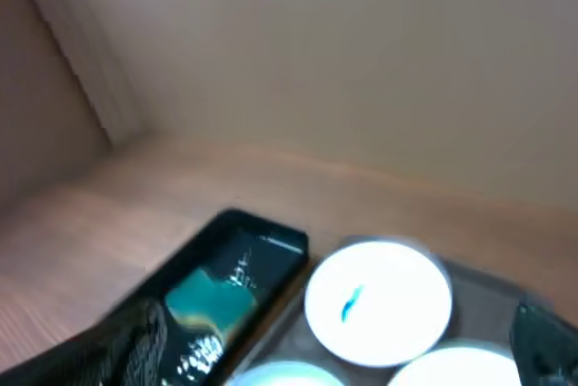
**What's the approach distance from the fingertips to the back plate @ (377, 300)?**
Approx. 297 mm.

**In this wrist-cam shot, is the back plate @ (377, 300) on the left or the right side of the fingers?**
Right.

